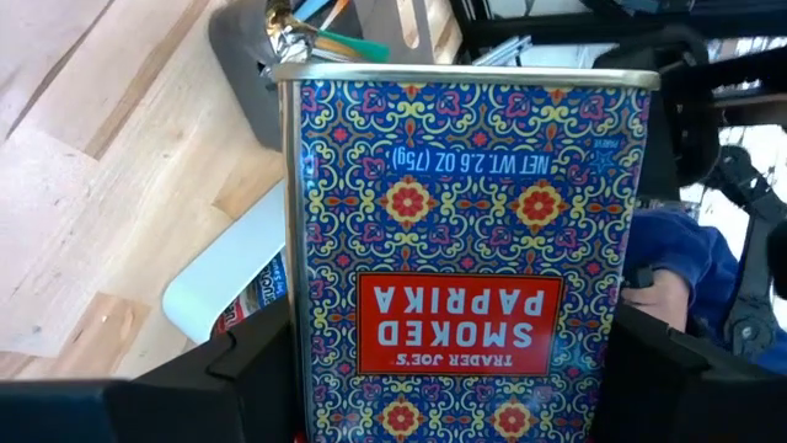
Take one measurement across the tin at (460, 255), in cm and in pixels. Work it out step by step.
Real span: about 5.9 cm
Endpoints: (287, 251), (624, 259)
Span in the image = sqrt((624 - 287)^2 + (259 - 251)^2) = 337 px
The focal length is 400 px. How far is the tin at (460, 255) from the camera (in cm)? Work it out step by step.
Depth = focal length * real span / span in the image = 400 * 5.9 / 337 = 7.0 cm
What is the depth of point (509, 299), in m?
0.071
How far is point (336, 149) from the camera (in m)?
0.065
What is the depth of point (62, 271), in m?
0.260
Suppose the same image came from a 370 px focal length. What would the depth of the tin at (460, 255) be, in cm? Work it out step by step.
Depth = focal length * real span / span in the image = 370 * 5.9 / 337 = 6.5 cm
